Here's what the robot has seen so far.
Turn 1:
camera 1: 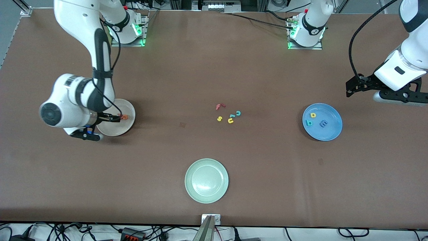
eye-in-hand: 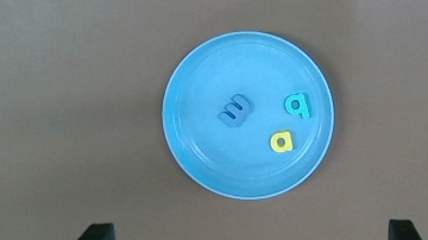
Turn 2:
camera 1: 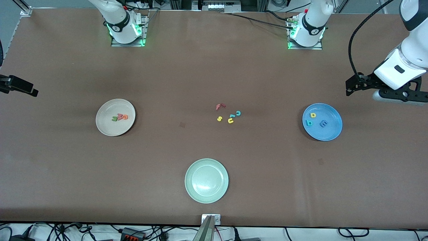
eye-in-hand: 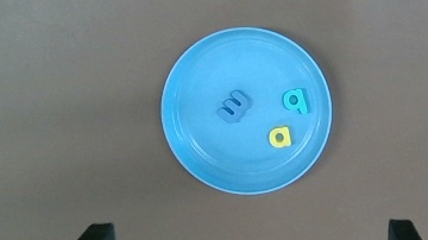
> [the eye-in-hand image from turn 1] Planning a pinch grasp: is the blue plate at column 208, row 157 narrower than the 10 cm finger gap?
No.
